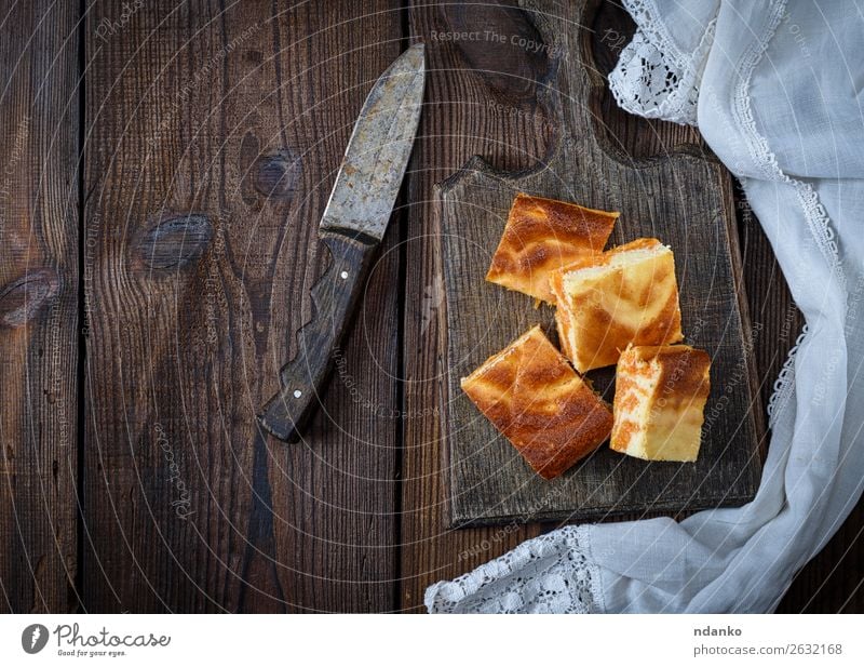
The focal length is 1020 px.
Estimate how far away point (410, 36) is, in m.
0.615
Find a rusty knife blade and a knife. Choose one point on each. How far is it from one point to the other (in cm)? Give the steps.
Rusty knife blade: at (379, 150), depth ≈ 60.0 cm
Knife: at (352, 236), depth ≈ 59.8 cm
Difference across the image ≈ 5.3 cm
Depth difference = 60.0 - 59.8 = 0.2 cm
Total distance = √(difference across the image² + depth difference²) = √(5.3² + 0.2²) = 5.3 cm
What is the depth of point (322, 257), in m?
0.607
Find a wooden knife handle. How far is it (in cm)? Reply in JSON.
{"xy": [319, 335], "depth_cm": 59.4}
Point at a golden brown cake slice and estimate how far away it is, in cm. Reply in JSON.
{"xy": [540, 403], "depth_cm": 58.3}
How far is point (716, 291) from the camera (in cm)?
60.8
